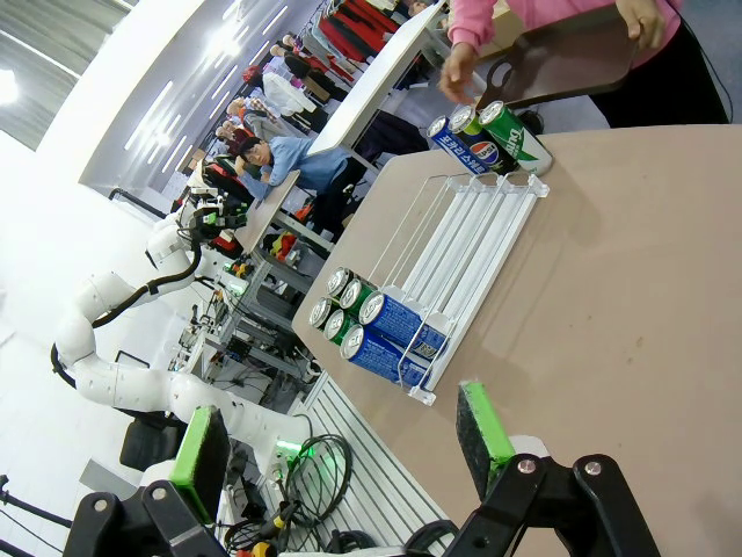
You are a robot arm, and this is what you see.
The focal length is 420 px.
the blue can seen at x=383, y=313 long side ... 5.2 inches
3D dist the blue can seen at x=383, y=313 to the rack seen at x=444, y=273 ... 8.0 inches
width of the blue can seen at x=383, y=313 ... 2.0 inches
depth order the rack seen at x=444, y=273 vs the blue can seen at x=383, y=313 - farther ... the rack
